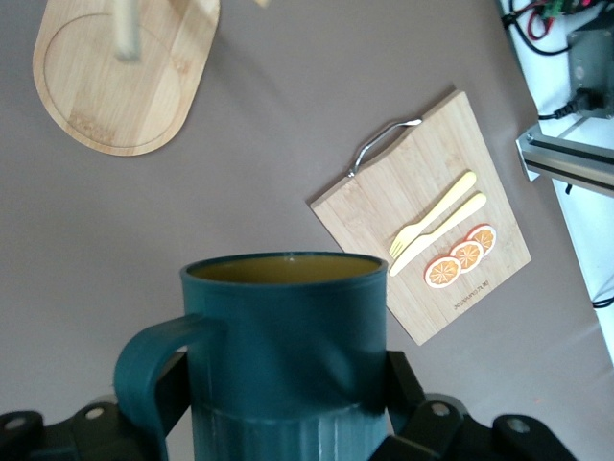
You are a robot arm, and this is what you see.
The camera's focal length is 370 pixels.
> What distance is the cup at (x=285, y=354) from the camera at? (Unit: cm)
Close to 10.7 cm.
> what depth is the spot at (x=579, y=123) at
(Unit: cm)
The camera is 55.8 cm from the spot at (x=579, y=123).
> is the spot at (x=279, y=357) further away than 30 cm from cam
no
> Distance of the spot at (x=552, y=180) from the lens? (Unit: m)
About 0.579 m from the camera.
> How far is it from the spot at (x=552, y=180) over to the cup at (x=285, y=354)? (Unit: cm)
~62.1 cm
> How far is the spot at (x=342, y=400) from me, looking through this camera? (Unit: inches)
4.5 in.
